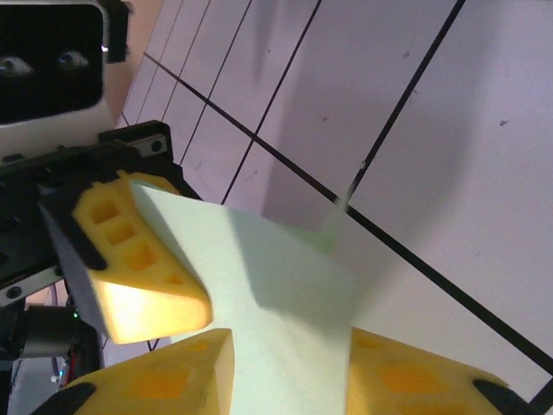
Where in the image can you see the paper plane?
(272, 291)

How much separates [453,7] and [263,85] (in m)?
0.131

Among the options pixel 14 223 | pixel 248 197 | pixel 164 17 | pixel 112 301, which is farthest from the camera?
pixel 164 17

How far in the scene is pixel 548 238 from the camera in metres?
0.106

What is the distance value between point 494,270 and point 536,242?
0.57 inches

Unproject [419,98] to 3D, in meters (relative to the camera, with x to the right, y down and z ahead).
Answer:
(0.060, -0.046, 0.151)

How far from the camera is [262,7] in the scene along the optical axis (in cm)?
27.8

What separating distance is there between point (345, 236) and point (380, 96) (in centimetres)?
6.7

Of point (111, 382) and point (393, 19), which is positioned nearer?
point (111, 382)

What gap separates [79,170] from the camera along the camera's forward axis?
0.470ft

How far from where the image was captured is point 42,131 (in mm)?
142

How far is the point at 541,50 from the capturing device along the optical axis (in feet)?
0.390

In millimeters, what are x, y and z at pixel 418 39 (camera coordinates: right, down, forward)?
(62, -74, 158)

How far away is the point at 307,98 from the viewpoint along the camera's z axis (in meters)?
0.210

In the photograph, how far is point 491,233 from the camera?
0.386 ft

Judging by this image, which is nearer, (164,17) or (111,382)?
(111,382)

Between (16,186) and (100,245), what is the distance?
4.5cm

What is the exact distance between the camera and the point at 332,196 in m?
0.177
